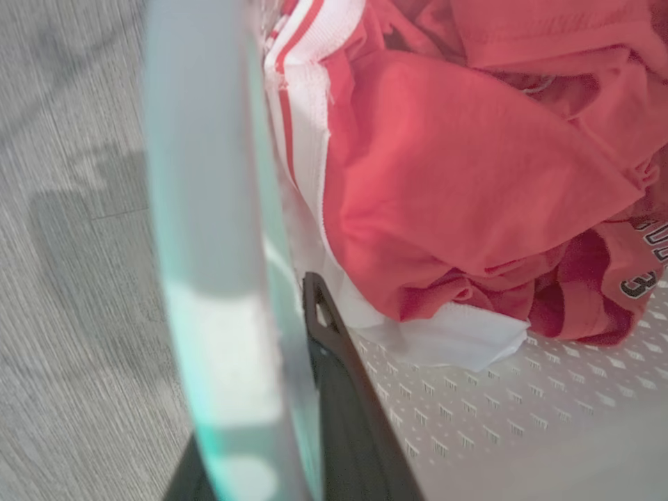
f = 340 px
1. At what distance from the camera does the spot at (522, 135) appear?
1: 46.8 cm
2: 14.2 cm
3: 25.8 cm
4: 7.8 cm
2
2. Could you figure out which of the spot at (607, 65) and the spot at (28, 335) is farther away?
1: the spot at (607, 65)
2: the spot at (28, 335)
2
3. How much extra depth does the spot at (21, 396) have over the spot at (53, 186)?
3.0 cm
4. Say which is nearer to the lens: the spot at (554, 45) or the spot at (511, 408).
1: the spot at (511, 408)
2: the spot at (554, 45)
2
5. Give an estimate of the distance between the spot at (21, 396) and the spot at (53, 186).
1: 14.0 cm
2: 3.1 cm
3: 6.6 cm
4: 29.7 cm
1
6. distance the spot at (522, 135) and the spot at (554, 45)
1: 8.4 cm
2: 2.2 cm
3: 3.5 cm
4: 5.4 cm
3
